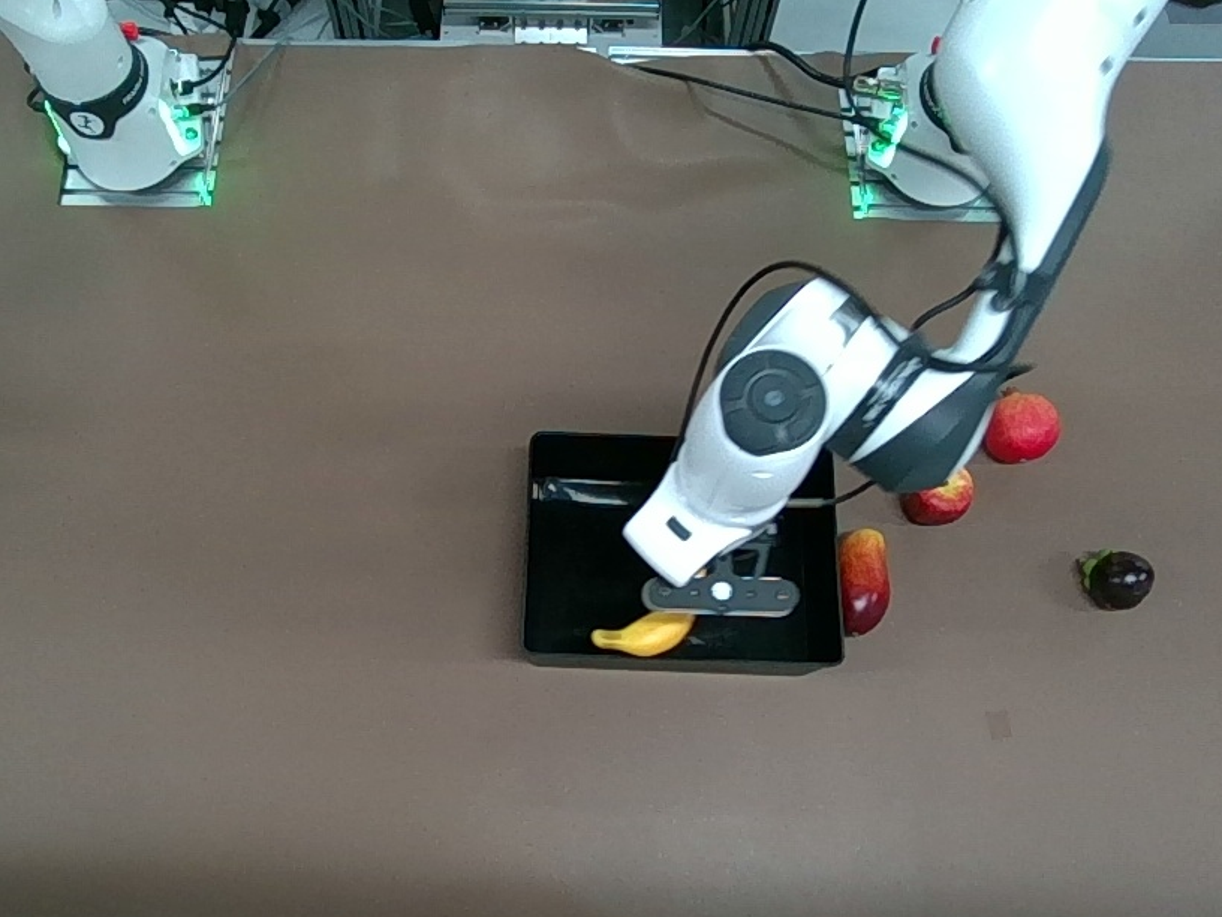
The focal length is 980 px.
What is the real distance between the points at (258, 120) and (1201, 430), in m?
1.241
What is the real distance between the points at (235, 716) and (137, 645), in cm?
14.1
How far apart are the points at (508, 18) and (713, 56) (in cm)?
105.0
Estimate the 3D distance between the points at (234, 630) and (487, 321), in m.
0.477
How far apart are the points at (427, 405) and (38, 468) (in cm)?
45.9
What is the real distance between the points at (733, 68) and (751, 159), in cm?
15.3
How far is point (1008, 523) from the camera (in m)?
1.116
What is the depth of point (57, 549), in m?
1.104
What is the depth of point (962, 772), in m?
1.028
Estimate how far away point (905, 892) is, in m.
0.988
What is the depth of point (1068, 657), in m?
1.067
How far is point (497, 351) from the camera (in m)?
1.190
